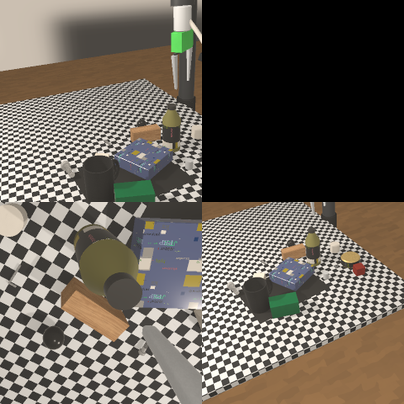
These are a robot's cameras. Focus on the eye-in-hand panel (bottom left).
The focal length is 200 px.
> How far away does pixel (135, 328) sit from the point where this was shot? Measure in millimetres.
Approximately 426 mm.
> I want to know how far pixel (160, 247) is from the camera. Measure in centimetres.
Approximately 30 cm.
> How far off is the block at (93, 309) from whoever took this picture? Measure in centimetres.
Approximately 33 cm.
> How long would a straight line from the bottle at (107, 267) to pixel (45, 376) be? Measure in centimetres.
Approximately 34 cm.
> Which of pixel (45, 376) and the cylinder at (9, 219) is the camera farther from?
Pixel (45, 376).
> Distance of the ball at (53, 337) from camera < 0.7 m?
Yes.
